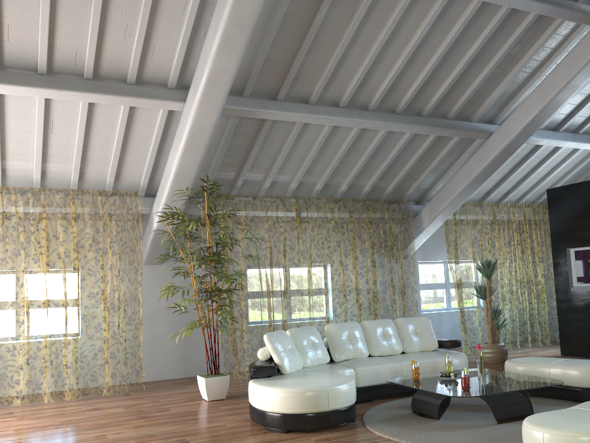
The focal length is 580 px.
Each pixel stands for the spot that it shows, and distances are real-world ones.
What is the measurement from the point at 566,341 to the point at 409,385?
16.1 feet

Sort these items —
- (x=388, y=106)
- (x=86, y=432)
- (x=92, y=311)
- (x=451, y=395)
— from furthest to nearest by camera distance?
(x=92, y=311)
(x=388, y=106)
(x=86, y=432)
(x=451, y=395)

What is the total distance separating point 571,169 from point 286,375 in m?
7.15

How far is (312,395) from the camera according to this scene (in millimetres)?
4811

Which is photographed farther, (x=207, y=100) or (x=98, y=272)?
(x=98, y=272)

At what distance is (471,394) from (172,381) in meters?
4.79

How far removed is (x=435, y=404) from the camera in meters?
4.87

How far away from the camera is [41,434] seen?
521 cm

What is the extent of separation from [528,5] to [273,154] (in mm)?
3509

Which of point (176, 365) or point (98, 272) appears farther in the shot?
point (98, 272)

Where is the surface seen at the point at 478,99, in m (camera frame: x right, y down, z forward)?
(2.47, -1.65, 7.85)

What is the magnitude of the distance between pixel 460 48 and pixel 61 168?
16.4 ft

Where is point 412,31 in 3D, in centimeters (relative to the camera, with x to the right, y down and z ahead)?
(131, -213, 652)

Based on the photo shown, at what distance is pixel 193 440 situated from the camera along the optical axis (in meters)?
4.75

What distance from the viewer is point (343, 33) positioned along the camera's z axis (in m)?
6.31

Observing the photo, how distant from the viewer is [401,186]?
9.30 metres

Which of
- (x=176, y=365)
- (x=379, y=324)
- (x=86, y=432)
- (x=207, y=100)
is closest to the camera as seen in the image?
(x=86, y=432)

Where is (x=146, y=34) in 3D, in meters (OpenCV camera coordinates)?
(-1.46, -1.83, 5.73)

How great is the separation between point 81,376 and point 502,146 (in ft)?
32.6

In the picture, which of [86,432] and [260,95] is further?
[260,95]

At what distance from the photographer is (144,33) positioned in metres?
5.64

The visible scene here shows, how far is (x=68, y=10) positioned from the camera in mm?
5320

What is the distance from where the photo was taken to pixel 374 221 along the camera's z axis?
14482 mm
